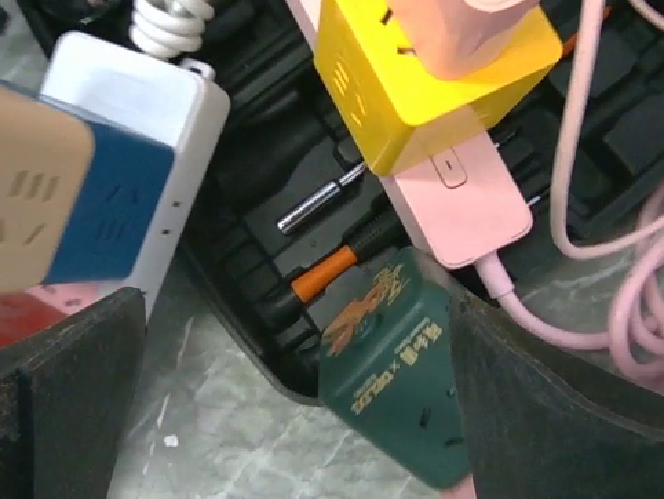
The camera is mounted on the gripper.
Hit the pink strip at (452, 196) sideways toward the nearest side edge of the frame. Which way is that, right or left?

Right.

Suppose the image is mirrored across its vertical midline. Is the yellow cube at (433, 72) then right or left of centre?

Left.

